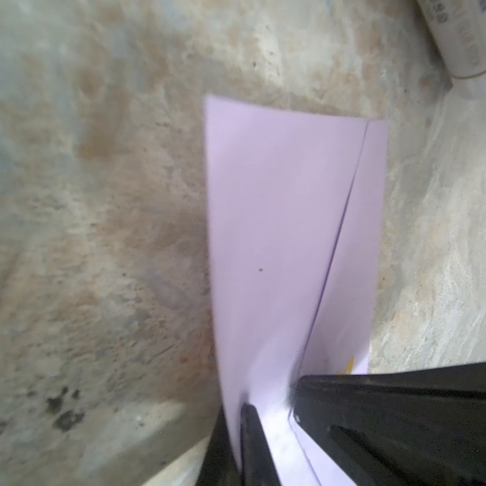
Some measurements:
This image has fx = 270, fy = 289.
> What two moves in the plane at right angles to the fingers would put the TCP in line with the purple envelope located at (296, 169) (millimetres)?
right 23 mm, then up 72 mm
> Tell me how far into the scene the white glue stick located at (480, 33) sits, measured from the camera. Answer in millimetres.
about 103 mm
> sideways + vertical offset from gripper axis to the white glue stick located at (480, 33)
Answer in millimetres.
right 97 mm, then up 113 mm
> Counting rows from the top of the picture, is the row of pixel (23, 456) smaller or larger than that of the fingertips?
larger
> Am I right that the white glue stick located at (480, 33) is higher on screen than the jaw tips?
yes
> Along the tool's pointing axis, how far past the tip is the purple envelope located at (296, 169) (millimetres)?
about 31 mm
